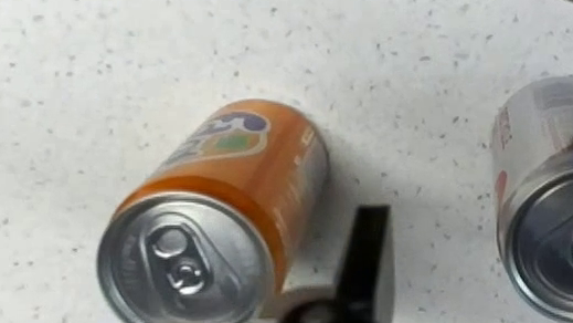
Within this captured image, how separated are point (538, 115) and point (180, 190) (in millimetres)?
119

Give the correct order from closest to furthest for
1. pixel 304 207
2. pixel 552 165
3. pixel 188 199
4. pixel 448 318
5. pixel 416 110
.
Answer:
pixel 552 165 < pixel 188 199 < pixel 304 207 < pixel 416 110 < pixel 448 318

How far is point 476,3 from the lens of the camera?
31.4 cm

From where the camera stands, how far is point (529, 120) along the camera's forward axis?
267 millimetres

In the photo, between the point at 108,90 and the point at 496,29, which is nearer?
the point at 496,29

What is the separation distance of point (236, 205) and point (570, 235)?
0.325 ft

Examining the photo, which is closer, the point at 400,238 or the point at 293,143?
the point at 293,143

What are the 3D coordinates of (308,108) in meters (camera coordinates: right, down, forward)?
(0.010, -0.022, 0.342)

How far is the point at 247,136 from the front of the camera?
0.296 meters

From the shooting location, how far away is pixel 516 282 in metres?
0.232

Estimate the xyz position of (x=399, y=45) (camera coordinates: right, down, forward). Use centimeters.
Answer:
(4.5, -4.7, 32.6)

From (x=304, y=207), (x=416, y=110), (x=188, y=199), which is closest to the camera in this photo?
(x=188, y=199)

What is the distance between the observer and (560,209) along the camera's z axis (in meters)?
0.223

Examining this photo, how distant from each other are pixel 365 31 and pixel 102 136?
120mm

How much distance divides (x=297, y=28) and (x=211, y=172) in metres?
0.094

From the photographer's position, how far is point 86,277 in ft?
1.267

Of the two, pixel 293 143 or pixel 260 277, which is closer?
pixel 260 277

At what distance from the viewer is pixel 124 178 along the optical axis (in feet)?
1.206

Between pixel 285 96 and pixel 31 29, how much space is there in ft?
0.341

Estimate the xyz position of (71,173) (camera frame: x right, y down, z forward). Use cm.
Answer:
(-8.9, 0.5, 37.1)

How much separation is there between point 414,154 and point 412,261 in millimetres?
50

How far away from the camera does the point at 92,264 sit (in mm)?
384

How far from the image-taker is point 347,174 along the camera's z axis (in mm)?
349
